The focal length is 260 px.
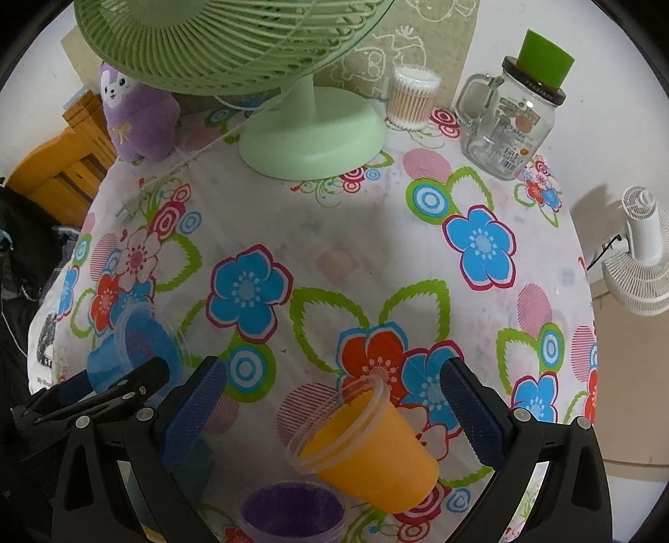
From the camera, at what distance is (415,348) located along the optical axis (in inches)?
7.56

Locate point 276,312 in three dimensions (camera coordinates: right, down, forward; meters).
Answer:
(-0.045, 0.021, 0.204)

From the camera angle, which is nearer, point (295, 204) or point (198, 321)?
point (198, 321)

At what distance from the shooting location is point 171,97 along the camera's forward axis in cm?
22.0

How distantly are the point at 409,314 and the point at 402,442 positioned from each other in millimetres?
105

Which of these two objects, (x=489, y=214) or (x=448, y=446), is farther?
(x=489, y=214)

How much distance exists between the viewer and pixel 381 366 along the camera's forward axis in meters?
0.189

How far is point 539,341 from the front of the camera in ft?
0.612

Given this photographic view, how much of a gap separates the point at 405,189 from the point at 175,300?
0.815ft

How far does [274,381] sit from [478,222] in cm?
24.2

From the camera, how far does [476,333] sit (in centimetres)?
19.3

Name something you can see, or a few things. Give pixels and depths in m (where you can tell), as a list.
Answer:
- purple cup (289,514)
- orange cup (367,446): 0.111 m
- glass jar (509,121)
- purple toy (138,121)
- tabletop (376,234): 0.223 m
- green fan (310,137): 0.239 m

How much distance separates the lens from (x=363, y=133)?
24.5 centimetres

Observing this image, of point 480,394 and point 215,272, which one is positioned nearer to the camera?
point 480,394

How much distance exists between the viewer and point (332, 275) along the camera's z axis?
8.36 inches

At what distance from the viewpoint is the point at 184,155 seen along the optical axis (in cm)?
27.1

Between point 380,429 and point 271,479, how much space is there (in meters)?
0.118

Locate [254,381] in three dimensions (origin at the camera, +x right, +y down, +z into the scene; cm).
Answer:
(-6.1, 7.5, 18.7)
